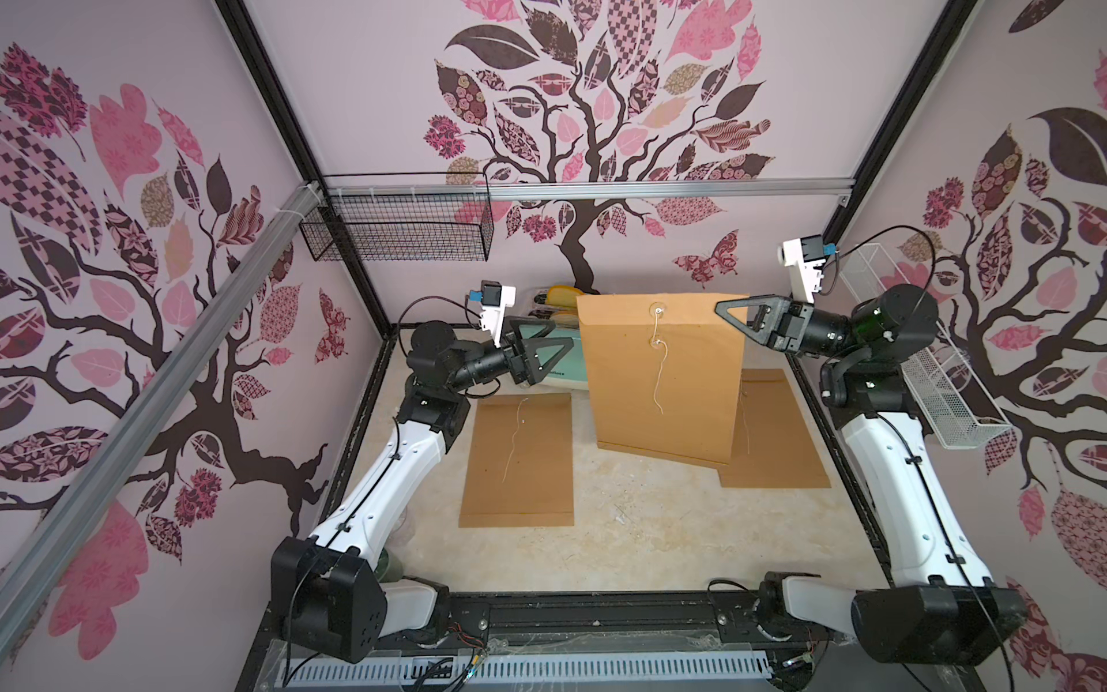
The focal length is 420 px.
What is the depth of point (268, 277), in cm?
79.0
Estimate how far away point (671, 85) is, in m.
0.802
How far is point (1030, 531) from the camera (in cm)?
61.9
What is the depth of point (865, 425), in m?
0.476
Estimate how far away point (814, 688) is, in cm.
69.4
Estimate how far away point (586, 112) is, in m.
0.835
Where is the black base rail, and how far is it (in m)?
(614, 623), 0.764 m
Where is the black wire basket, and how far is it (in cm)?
(448, 215), 95.1 cm
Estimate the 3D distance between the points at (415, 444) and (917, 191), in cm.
97.8
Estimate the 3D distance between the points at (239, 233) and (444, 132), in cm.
42.5
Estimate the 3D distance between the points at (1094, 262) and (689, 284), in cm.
72.0
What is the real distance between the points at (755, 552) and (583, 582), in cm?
35.0
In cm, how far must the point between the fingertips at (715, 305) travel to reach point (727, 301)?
1.6
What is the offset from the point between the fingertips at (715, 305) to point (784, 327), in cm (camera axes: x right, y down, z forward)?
8.4, 3.1, -1.9
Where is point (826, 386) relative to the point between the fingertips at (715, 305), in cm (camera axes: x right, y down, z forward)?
12.5, 10.7, -4.1
